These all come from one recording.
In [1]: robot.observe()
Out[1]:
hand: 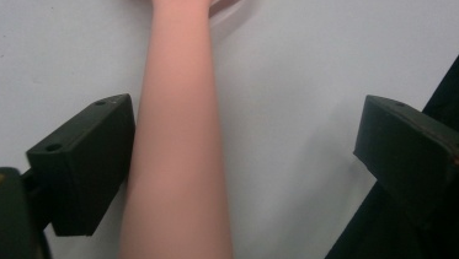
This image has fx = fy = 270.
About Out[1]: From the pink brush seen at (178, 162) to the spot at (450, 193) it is 6.8 centimeters.
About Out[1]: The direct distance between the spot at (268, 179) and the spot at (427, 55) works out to 10.3 centimeters.
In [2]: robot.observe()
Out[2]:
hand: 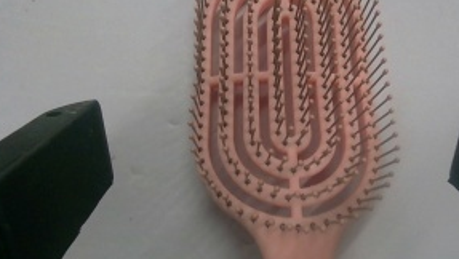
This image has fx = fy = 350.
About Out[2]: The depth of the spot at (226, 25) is 14.6 centimeters.
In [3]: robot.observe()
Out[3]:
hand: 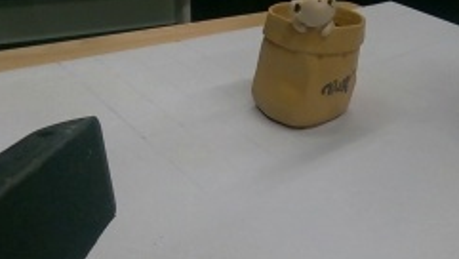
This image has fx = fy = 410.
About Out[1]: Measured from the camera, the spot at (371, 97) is 8.6 centimeters away.
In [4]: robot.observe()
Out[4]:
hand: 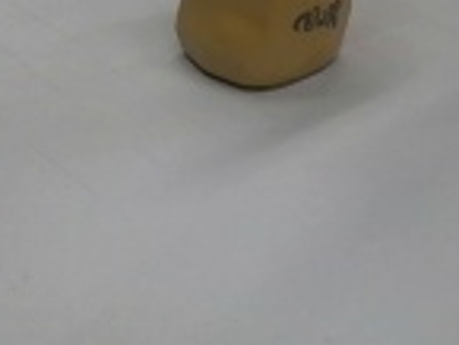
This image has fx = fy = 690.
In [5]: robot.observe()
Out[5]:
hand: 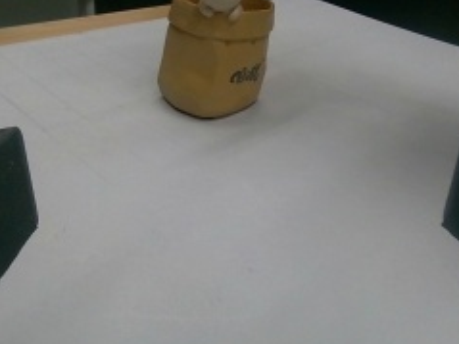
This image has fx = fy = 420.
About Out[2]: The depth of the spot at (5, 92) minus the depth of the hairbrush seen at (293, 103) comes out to 2.0 centimeters.
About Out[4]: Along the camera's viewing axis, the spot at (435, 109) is 31.4 centimeters out.
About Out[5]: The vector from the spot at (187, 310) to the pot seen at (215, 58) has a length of 17.3 centimeters.
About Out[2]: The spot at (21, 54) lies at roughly 15.7 centimeters from the camera.
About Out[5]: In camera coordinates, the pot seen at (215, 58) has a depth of 28.3 centimeters.
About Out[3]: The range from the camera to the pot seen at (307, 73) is 29.2 centimeters.
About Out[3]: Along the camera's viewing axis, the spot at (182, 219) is 22.9 centimeters out.
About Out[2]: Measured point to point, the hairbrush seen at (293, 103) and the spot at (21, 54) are 11.7 centimeters apart.
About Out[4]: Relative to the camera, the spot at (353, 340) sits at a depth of 20.2 centimeters.
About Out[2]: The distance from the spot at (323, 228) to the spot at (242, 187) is 3.0 centimeters.
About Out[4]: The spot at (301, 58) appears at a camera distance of 31.0 centimeters.
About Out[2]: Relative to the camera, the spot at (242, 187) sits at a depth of 11.9 centimeters.
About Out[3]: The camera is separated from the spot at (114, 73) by 38.9 centimeters.
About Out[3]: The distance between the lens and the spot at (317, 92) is 29.9 centimeters.
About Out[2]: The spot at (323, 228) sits 10.7 centimeters from the camera.
